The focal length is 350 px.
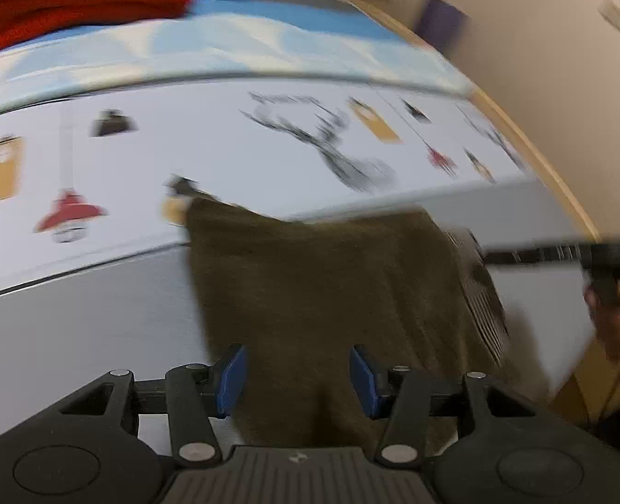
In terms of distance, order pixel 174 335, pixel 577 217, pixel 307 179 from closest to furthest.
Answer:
pixel 174 335 → pixel 307 179 → pixel 577 217

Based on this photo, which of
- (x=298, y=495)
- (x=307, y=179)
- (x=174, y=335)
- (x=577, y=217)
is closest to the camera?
(x=298, y=495)

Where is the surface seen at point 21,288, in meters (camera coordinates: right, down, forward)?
(-0.266, 0.030, 0.234)

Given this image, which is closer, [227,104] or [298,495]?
[298,495]

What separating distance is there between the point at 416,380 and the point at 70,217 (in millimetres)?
352

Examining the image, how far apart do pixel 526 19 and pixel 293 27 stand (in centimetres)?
100.6

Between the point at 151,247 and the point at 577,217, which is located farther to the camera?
the point at 577,217

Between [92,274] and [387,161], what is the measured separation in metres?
0.450

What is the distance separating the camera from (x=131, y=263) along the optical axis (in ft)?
0.959

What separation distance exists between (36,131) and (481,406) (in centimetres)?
53.3

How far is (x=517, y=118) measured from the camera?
3.877 feet

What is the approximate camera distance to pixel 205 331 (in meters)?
0.274

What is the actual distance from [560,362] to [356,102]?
23.63 inches

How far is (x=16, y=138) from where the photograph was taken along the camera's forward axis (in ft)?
1.051

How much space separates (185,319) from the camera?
0.282m

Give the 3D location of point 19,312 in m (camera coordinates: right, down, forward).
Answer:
(-0.257, 0.050, 0.221)

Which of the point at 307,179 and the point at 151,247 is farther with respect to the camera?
the point at 307,179

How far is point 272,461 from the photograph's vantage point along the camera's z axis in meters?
0.057

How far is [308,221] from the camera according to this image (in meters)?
0.400

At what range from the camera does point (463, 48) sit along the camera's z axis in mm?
1261

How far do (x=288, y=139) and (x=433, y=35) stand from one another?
1.231 metres

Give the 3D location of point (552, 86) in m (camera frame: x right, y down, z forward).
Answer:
(0.960, -0.667, 0.997)

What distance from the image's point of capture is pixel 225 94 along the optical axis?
19.92 inches
